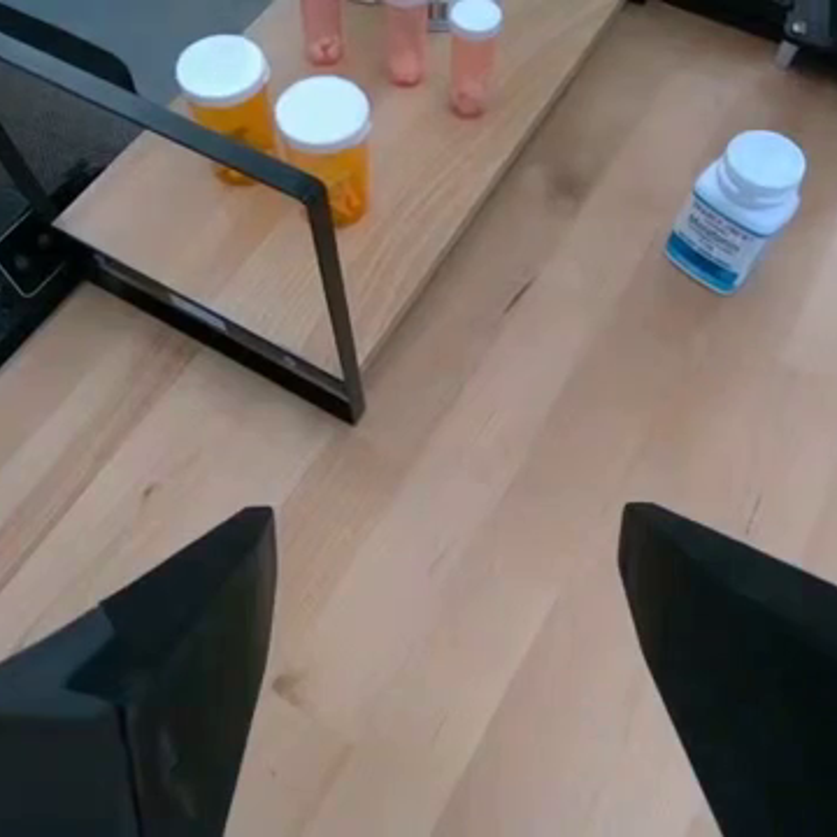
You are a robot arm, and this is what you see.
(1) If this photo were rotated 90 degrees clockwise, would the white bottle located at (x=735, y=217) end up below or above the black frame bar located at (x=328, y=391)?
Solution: below
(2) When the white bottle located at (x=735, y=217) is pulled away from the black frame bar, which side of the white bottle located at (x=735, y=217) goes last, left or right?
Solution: left
